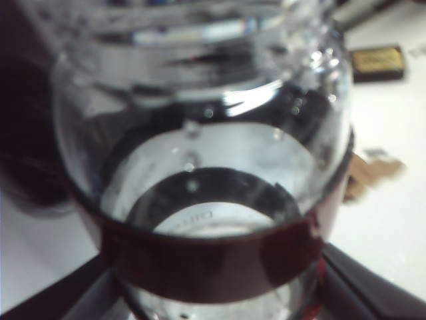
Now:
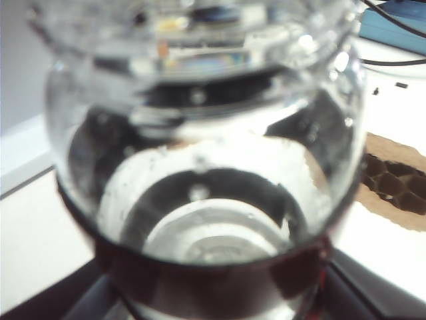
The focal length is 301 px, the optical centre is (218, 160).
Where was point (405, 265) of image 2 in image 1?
out of view
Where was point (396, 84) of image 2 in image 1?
out of view
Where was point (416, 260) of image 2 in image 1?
out of view
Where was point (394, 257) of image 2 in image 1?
out of view
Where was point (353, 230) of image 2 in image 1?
out of view
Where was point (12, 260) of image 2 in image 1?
out of view
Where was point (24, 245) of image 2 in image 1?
out of view
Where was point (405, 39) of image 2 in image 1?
out of view
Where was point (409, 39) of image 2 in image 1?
out of view
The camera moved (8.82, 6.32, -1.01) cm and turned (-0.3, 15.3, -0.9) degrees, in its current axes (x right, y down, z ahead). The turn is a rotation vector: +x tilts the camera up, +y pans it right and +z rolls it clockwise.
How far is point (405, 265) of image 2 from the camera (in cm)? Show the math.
Match in image 1: out of view, so can't triangulate
Depth ≈ 18.7 cm
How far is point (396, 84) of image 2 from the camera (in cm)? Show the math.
Match in image 1: out of view, so can't triangulate
Depth ≈ 38.2 cm
